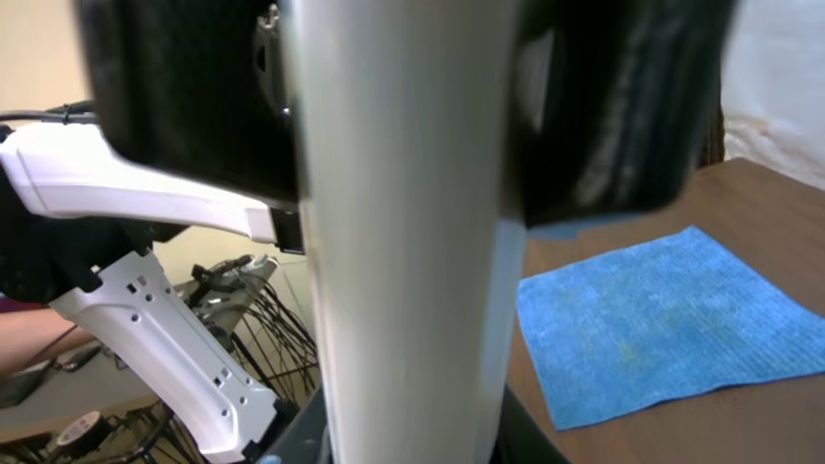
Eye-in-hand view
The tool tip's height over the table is 35.8 centimeters.
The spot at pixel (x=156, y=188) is 40.8 centimeters above the table.
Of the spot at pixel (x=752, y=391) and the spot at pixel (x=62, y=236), the spot at pixel (x=62, y=236) is higher.
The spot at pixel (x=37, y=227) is 41.5 centimeters above the table.
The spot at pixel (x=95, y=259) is 37.9 centimeters above the table.
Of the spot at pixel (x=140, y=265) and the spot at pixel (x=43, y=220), the spot at pixel (x=140, y=265) is lower.
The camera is 42.5 centimeters above the table.
